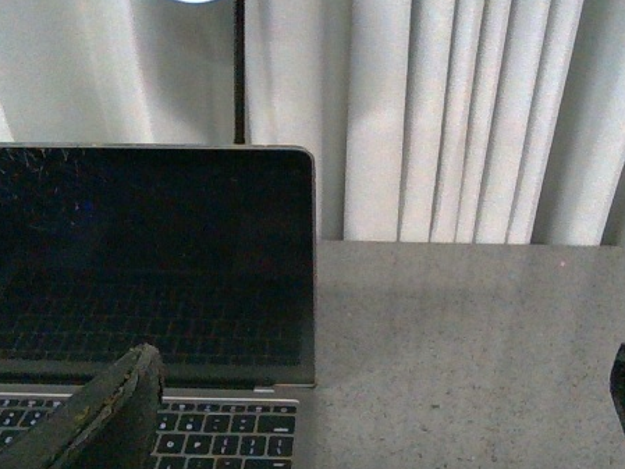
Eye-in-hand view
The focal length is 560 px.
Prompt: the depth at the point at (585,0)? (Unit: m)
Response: Approximately 0.518 m.

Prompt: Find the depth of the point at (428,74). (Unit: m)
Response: Approximately 0.524 m.

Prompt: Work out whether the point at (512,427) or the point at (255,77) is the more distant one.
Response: The point at (255,77).

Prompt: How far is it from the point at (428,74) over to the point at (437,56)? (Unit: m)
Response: Approximately 0.019 m.

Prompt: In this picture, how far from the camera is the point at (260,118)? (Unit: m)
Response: Approximately 0.556 m.

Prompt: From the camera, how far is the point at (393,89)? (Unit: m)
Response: Approximately 0.532 m.

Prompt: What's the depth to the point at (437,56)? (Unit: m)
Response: Approximately 0.512 m.

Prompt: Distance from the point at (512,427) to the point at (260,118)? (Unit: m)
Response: Approximately 0.361 m.

